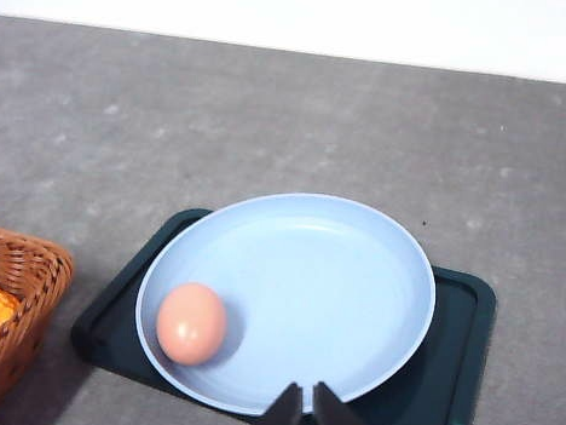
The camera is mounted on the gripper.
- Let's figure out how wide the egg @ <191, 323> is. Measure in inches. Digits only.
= 1.7
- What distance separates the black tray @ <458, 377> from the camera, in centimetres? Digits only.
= 34.2
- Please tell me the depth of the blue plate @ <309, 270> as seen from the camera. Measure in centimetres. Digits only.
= 40.5
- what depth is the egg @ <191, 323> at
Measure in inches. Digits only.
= 13.1
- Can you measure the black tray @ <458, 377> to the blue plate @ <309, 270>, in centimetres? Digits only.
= 13.0
